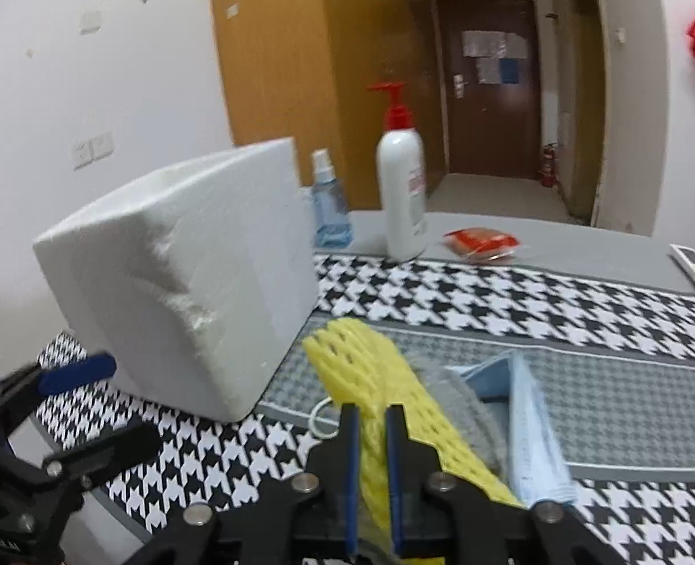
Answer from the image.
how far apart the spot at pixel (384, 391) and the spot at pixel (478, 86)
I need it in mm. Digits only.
3821

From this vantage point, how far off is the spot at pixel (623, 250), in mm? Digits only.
360

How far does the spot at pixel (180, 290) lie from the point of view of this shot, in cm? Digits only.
17.3

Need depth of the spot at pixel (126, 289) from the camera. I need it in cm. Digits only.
17.9

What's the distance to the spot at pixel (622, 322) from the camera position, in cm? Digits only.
24.9

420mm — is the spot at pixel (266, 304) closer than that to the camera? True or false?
true

